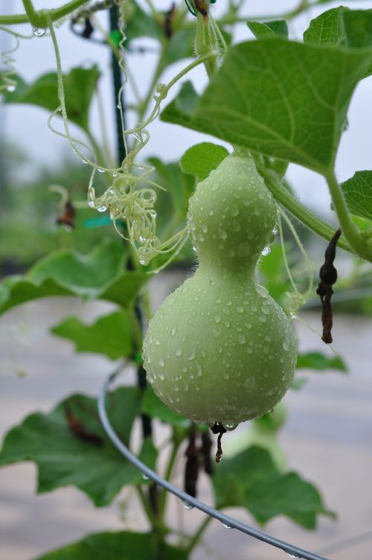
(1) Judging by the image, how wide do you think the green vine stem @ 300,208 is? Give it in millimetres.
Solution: Around 7 mm, I'd say.
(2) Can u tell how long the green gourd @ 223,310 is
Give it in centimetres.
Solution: Probably 13 cm.
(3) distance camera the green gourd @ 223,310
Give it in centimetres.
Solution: Around 48 cm.
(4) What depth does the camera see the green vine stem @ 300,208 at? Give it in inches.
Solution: Roughly 20 in from the viewpoint.
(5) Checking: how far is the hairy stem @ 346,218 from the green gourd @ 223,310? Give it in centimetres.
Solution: Close to 7 cm.
